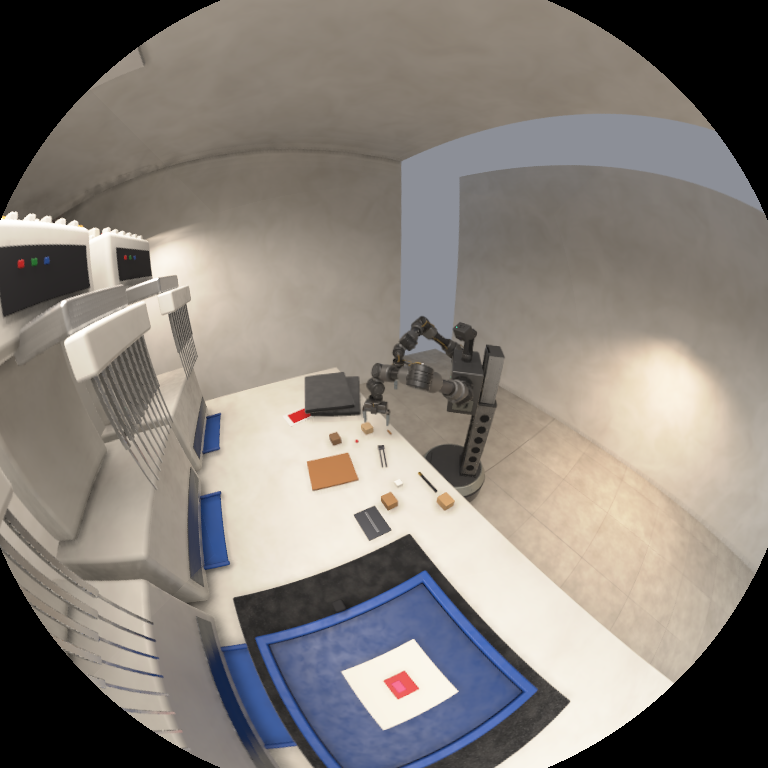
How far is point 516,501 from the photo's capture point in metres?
1.742

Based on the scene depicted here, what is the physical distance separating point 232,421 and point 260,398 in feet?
1.009

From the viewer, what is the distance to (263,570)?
0.672m

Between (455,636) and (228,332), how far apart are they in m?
2.958

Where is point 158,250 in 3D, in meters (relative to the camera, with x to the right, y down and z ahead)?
(-2.236, -1.324, 1.520)

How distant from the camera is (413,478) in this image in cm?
111.2

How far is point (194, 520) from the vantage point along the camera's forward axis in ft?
2.357

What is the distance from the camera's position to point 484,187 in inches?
100.13

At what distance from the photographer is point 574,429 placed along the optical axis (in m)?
2.457

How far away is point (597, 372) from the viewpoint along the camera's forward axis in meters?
2.074

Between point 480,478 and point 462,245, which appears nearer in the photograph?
point 480,478

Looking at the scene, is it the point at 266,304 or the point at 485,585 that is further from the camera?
the point at 266,304

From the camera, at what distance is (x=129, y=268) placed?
2.141 feet

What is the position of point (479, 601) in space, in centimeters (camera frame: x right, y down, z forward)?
(32.3, 73.5, 58.1)

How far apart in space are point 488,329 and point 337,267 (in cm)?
224.5

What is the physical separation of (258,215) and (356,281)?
1391 millimetres

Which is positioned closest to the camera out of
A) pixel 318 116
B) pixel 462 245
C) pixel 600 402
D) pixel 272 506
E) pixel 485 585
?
pixel 485 585

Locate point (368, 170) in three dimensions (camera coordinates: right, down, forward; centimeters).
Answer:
(-18.2, -251.3, 220.9)

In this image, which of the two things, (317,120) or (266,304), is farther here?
(266,304)

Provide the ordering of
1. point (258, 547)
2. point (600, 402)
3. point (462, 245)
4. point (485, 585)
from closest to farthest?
1. point (485, 585)
2. point (258, 547)
3. point (600, 402)
4. point (462, 245)

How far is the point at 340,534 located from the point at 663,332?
3053 millimetres

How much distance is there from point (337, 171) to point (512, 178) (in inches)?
85.14

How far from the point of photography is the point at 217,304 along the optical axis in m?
2.128
